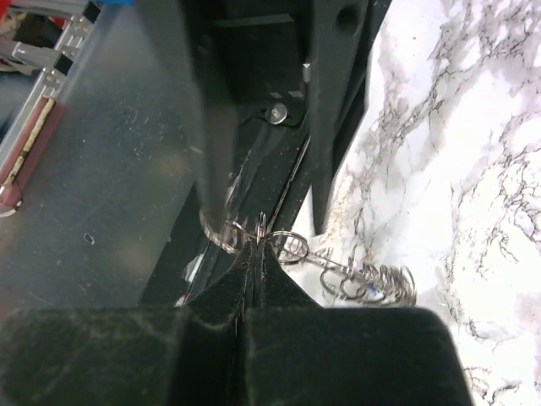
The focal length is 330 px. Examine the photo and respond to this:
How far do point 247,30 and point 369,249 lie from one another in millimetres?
268

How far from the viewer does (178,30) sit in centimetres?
12.2

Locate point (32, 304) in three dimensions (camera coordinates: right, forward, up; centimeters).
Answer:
(-36.8, 50.2, -15.2)

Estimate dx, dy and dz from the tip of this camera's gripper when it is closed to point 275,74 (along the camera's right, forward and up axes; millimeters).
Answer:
(8, 17, 85)

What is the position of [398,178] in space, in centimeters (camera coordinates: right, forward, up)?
(13.7, 36.2, 2.8)

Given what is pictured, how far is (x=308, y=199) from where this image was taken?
394mm

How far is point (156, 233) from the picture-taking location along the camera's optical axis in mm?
454

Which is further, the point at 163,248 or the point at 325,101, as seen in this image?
the point at 163,248

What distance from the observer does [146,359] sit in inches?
1.22

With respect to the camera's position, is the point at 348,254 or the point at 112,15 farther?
the point at 112,15

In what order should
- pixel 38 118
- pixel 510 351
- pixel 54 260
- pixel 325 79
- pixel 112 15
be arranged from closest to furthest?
pixel 325 79
pixel 510 351
pixel 54 260
pixel 38 118
pixel 112 15

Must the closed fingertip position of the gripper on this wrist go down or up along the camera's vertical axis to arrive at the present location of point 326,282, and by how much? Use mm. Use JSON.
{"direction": "down", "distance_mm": 65}

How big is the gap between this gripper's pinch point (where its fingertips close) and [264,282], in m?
0.052

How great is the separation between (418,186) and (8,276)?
24.81 inches

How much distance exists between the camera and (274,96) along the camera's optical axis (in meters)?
0.178

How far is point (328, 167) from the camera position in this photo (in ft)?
0.430

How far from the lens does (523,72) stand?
1.130 feet

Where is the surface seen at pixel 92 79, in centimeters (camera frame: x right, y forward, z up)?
(-32.5, 59.2, 22.5)

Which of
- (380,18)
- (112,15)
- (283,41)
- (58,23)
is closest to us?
(283,41)

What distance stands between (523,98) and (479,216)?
0.439 feet

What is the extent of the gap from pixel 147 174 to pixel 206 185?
0.381 meters

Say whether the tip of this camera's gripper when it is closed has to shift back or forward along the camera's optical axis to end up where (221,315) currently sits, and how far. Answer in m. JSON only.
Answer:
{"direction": "back", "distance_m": 0.076}

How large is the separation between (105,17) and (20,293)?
51.7 cm

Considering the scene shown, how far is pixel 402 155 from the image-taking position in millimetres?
367

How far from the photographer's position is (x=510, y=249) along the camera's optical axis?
1.012 ft

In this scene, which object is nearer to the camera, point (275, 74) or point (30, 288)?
point (275, 74)

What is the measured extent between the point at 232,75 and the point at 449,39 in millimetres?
336
